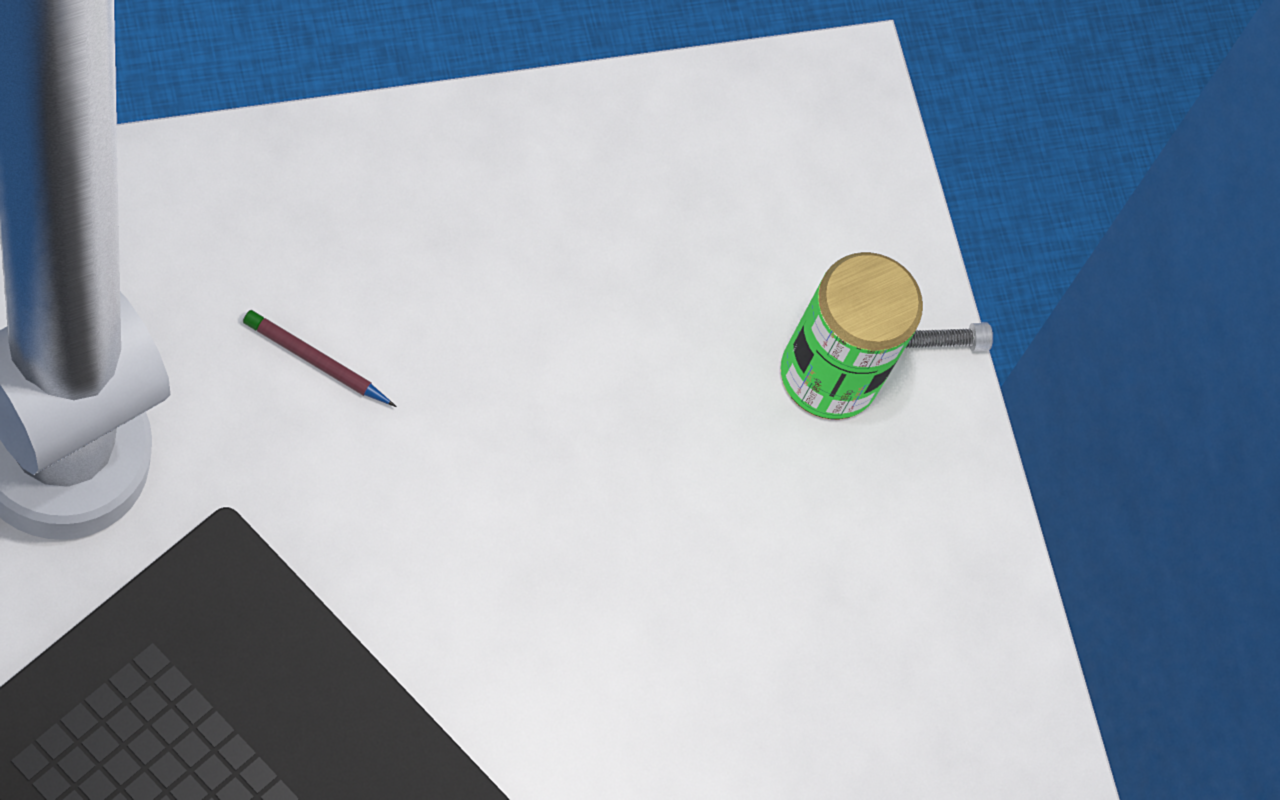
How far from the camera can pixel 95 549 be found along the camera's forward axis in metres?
2.220

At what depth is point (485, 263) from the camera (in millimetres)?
2338

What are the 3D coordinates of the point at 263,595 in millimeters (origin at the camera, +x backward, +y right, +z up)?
(-2215, -229, -119)

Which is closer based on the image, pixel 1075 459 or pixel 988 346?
pixel 988 346

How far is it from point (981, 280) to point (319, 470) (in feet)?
4.212

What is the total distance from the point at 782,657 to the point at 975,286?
1.206 metres

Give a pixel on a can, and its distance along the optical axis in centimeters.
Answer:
(851,335), 222.8 centimeters

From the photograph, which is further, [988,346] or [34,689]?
[988,346]

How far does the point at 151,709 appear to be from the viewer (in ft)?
7.133

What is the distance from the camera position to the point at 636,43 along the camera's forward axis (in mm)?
3462

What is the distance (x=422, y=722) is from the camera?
86.66 inches

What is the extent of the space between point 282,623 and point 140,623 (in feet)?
0.280

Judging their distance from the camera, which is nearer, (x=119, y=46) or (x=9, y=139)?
(x=9, y=139)

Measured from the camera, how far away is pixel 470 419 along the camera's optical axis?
229.5cm

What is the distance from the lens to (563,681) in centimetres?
223.9

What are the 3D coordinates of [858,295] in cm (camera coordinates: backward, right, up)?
(-223.8, 13.4, 6.4)

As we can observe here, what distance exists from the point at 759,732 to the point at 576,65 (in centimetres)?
46.8

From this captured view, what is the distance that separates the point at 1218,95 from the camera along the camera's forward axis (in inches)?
106.47
